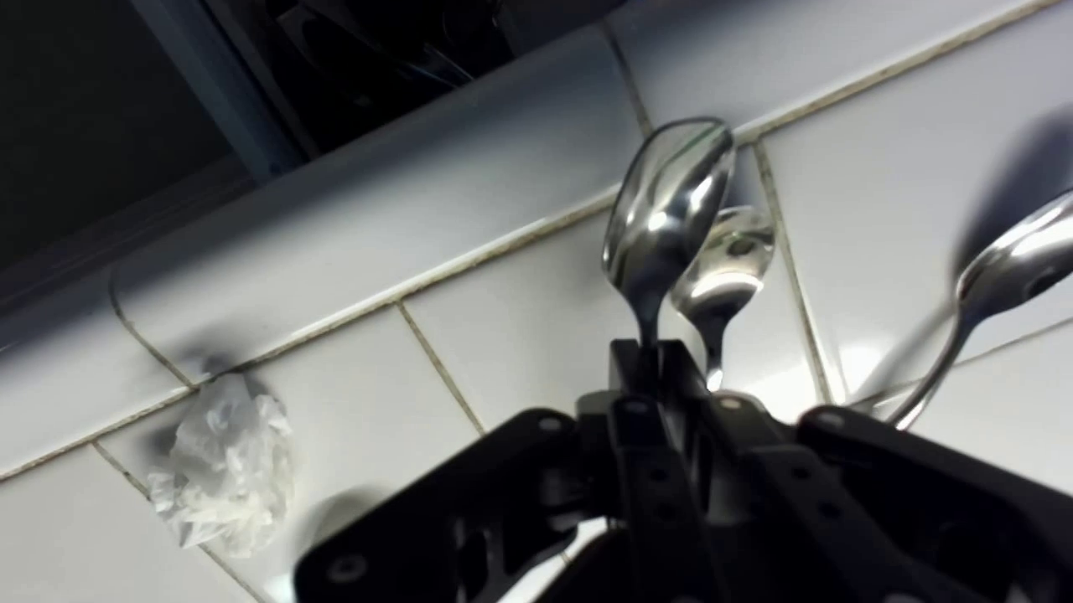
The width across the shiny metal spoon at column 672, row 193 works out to 23 mm.
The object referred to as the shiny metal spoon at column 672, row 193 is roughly 47 mm long.
